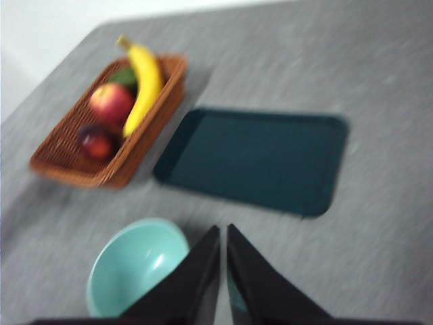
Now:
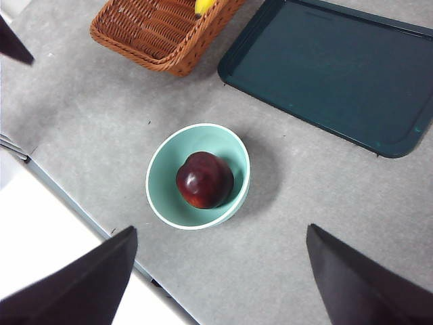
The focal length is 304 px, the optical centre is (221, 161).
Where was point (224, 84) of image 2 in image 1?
[162, 185]
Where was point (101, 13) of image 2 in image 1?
[40, 149]
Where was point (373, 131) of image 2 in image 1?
[293, 196]
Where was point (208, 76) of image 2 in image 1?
[146, 182]
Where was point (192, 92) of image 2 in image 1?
[133, 198]
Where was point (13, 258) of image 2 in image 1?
out of view
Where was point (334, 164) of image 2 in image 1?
[269, 234]
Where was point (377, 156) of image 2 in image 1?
[303, 217]
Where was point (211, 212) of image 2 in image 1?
hidden
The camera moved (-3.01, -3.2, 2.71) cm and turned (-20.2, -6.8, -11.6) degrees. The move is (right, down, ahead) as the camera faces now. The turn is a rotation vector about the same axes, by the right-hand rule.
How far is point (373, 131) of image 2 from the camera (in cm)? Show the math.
Match in image 1: (293, 196)
Lens distortion: small
With the camera's turn undone = (293, 196) rotated by (20.2, 6.8, 11.6) degrees = (336, 106)
Shift in x = 336 − 373 = -37 px
Pixels from centre = 336 − 221 = 115 px
Depth = (focal length × move right − pixels from centre × move ahead) / shift = (304 × (-3.01) − 115 × 2.71) / (-37) = (-915.04 − 311.65) / (-37) = -1226.69 / (-37) = 33.2 cm
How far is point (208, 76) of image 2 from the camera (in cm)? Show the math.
Match in image 1: (146, 182)
Lens distortion: small
With the camera's turn undone = (146, 182) rotated by (20.2, 6.8, 11.6) degrees = (189, 61)
Shift in x = 189 − 208 = -19 px
Pixels from centre = 189 − 221 = -32 px
Depth = (focal length × move right − pixels from centre × move ahead) / shift = (304 × (-3.01) − (-32) × 2.71) / (-19) = (-915.04 − (-86.72)) / (-19) = -828.32 / (-19) = 43.6 cm
